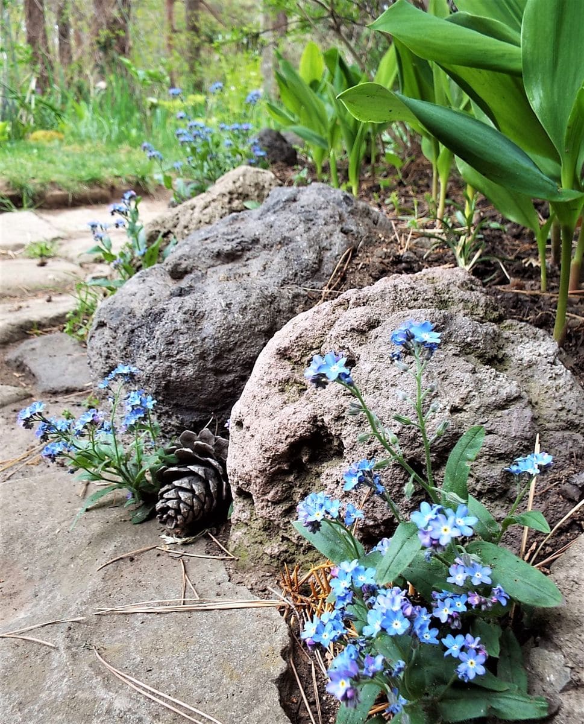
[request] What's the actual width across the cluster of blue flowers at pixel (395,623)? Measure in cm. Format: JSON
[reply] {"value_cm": 10.9}
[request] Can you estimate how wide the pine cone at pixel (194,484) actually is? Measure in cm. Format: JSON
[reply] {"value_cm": 5.8}
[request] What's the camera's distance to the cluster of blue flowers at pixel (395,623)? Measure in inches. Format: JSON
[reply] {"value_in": 17.9}
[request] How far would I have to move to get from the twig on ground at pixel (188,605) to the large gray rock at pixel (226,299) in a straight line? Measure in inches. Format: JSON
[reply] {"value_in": 10.4}
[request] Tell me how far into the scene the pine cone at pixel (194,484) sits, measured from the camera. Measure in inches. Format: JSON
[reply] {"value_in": 25.6}
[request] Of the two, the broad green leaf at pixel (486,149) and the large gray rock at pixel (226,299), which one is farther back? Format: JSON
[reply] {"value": "large gray rock"}
